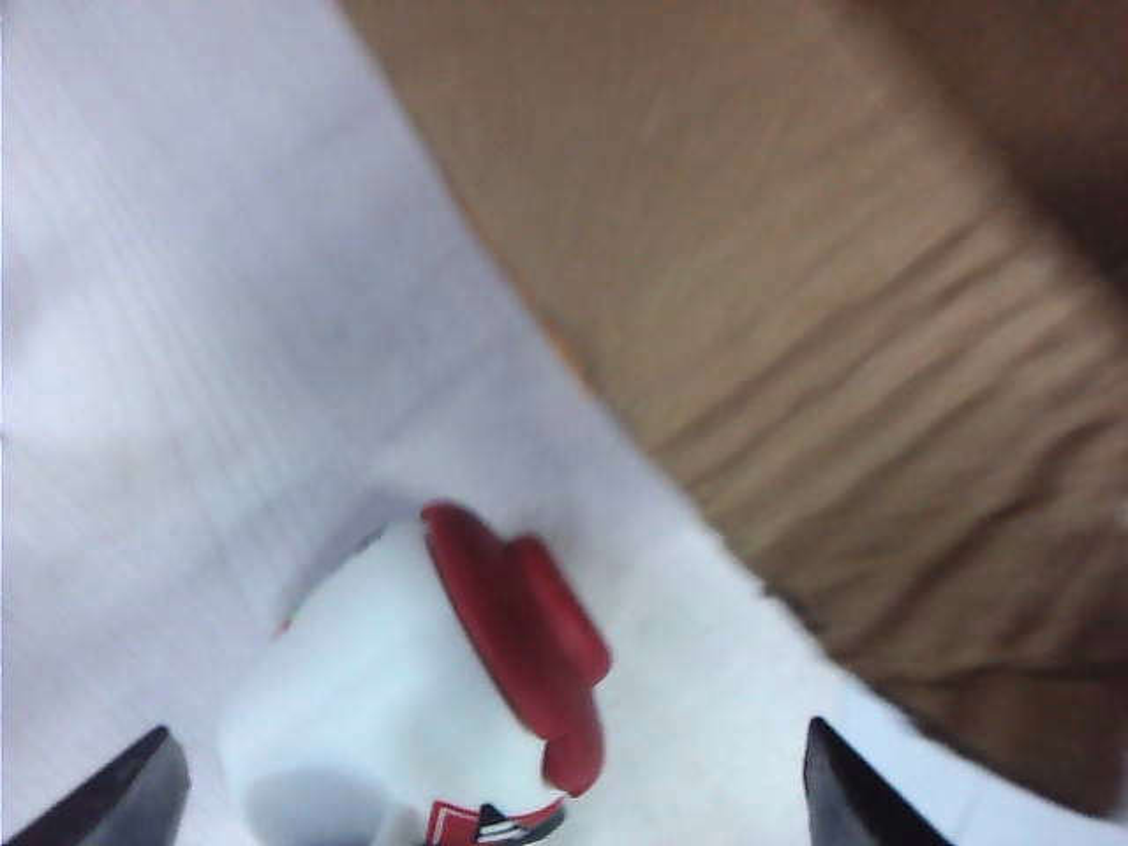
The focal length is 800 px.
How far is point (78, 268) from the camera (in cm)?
20.4
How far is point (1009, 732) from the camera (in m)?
0.080
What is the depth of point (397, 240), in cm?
22.6
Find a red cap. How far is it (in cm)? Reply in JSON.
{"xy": [541, 651], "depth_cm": 16.1}
